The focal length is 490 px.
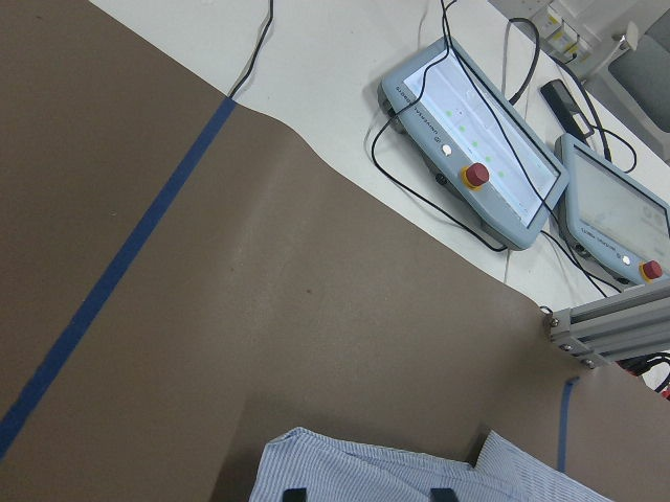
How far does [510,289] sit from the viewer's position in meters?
0.475

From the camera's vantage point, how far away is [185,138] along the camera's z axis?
0.354 metres

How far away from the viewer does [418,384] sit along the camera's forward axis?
38.0 cm

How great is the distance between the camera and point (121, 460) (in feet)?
0.850

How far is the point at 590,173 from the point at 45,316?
0.826m

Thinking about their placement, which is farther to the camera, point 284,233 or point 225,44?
point 225,44

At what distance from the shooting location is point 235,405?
0.301 meters

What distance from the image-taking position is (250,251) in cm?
34.7

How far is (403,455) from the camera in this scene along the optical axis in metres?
0.347

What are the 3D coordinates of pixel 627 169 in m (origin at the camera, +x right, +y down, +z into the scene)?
(0.578, -0.166, 0.961)

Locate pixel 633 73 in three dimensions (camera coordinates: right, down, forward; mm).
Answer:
(1181, -714, 1918)

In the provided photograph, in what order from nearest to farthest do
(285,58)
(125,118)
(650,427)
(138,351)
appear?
1. (138,351)
2. (125,118)
3. (650,427)
4. (285,58)

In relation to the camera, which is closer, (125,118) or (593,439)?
(125,118)

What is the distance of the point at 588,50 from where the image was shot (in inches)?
82.78

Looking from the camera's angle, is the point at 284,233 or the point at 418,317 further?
the point at 418,317

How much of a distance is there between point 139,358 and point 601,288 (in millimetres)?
714

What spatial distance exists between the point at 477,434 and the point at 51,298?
12.69 inches

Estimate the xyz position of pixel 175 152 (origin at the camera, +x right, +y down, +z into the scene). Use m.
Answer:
(-0.113, -0.072, 0.345)

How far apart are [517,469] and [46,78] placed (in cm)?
44.7

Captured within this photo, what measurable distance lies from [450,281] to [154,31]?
1.304ft

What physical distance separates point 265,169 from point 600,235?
23.75 inches

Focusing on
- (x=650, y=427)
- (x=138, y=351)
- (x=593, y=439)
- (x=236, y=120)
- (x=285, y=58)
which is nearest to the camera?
(x=138, y=351)

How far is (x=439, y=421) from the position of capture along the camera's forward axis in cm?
37.7
